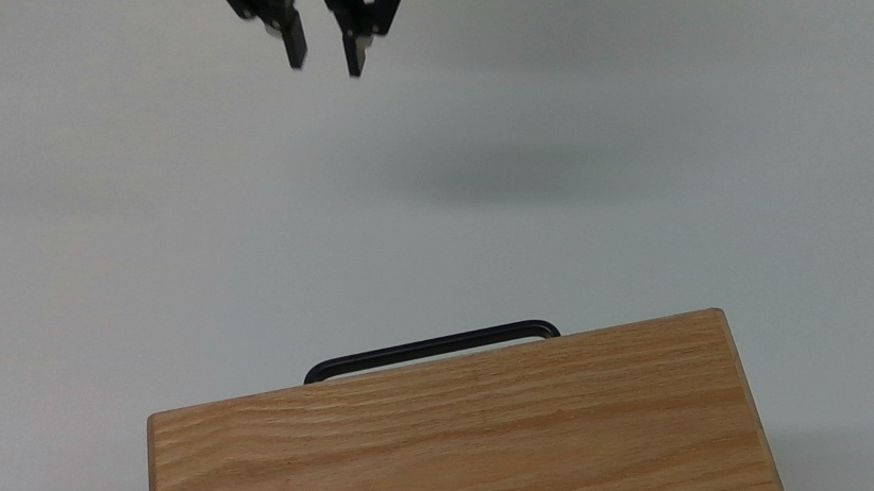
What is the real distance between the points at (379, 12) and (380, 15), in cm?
0.3
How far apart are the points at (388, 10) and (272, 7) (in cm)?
7.9
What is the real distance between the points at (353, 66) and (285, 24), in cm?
5.2
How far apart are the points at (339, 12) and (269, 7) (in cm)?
5.0
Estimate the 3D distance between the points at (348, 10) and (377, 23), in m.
0.02
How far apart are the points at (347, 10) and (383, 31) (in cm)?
2.7
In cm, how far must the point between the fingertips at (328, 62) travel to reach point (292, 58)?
2.5
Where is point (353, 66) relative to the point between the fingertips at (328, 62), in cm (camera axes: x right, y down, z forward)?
2.1, 0.7, -1.6
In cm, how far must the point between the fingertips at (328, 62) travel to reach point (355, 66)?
2.8
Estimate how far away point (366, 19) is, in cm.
62.2
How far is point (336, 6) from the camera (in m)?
0.60
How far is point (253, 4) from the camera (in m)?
0.62
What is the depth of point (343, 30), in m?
0.63
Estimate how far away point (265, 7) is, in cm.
62.6
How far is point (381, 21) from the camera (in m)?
0.61
